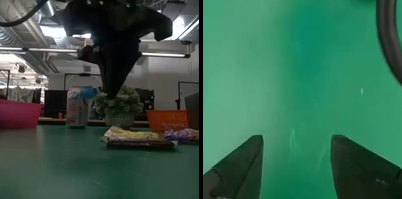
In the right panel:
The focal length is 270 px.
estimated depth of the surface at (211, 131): 22.2 cm
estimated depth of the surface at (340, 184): 9.6 cm
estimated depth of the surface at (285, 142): 22.7 cm
